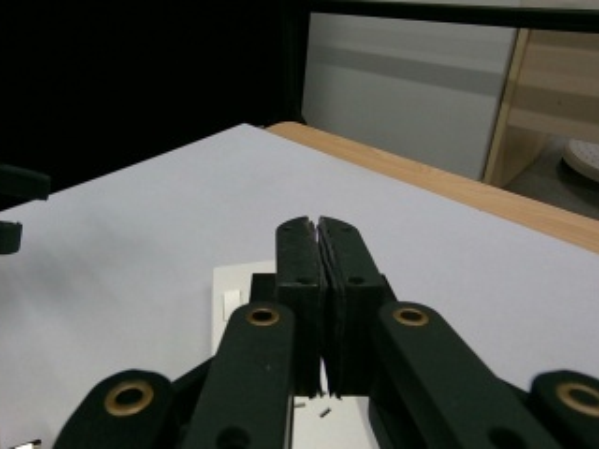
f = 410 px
**Question:** please estimate depth for the spot at (291, 317)
**Answer:** 7.1 centimetres

**Question:** distance camera the spot at (532, 219)
**Answer:** 45.6 centimetres

**Question:** How far off is the spot at (532, 219) from the spot at (291, 317)?
**Answer:** 46.2 centimetres

**Question:** How long would a straight line from the spot at (397, 318) to the spot at (23, 393) be?
**Answer:** 30.6 centimetres

**Question:** Give me the range from the camera to the spot at (397, 318).
**Answer:** 7.0 centimetres

**Question:** In this image, is the spot at (23, 393) over 50 centimetres away from the camera?
**Answer:** No

**Question:** Where along the depth axis is the spot at (279, 118), counting from the camera?
**Answer:** 153.2 centimetres

